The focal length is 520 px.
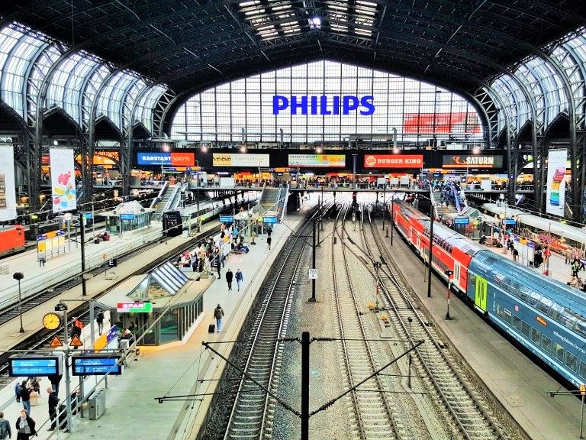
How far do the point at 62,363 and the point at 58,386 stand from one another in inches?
70.9

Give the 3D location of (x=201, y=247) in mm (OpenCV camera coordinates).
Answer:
(-7797, 2318, 44782)

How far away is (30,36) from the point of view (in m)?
51.6

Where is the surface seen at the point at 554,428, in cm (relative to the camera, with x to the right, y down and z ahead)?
(759, 607, 1452)

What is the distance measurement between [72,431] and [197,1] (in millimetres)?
43143

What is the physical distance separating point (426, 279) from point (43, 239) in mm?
27195

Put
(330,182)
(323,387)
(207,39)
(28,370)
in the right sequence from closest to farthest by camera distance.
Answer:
(28,370), (323,387), (207,39), (330,182)

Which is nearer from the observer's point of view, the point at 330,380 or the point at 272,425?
the point at 272,425

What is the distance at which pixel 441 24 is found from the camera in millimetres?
51018

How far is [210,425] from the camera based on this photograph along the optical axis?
15.4m

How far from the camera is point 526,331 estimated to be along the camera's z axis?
19.8 metres

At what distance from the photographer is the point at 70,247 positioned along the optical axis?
4466cm

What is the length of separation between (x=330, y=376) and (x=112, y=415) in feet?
25.7

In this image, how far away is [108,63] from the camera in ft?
213

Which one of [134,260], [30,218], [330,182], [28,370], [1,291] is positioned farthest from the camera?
[330,182]

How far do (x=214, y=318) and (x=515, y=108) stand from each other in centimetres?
6828

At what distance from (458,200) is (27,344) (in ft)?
159

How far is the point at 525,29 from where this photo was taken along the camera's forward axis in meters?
48.4

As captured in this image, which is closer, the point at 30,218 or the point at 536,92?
the point at 30,218

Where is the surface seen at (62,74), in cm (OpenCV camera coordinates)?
(-2762, -1752, 6438)

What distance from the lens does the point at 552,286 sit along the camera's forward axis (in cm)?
1876

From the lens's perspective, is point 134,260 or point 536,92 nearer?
point 134,260

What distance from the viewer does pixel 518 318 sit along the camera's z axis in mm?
20544
